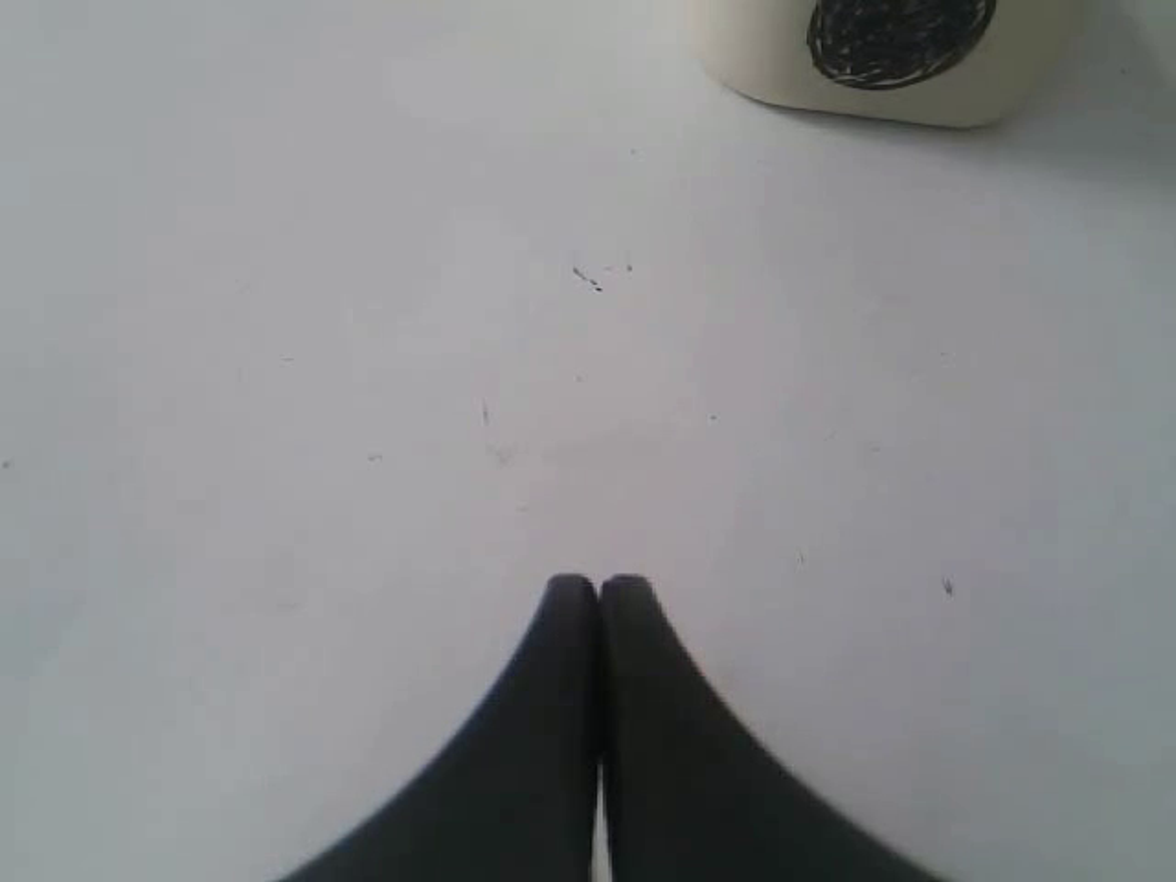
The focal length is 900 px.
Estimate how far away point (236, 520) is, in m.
0.243
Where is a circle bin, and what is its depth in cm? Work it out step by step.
Position in the image: (882, 56)
Edge pixels: (704, 63), (1051, 63)
Size in the image = 1051 − 704 = 347 px
Real size ≈ 14.1 cm
Distance = focal length × real size / size in the image = 900 × 14.1 / 347 = 36.6 cm
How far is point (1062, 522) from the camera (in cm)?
27.8
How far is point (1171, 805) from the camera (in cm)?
22.7
